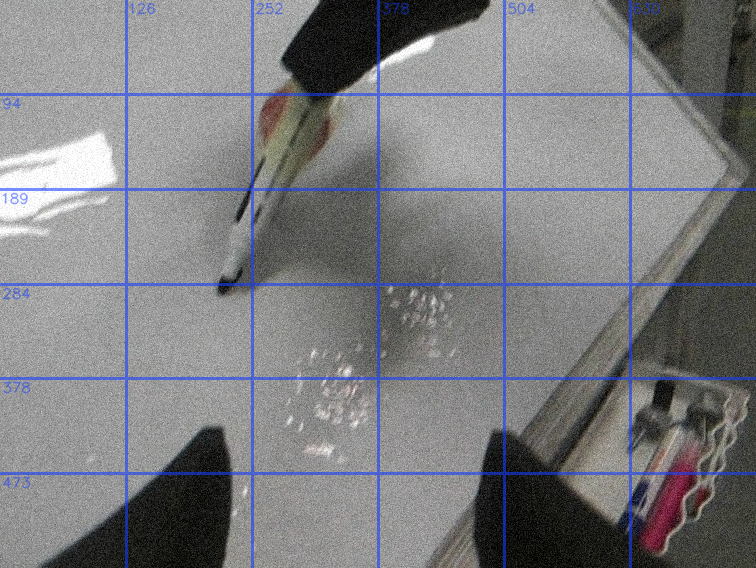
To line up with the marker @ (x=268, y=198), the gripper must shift left.
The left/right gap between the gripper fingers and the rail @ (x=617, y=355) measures 15.8 centimeters right.
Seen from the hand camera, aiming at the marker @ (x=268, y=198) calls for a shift up.
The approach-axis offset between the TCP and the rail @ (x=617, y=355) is 24.7 centimeters.
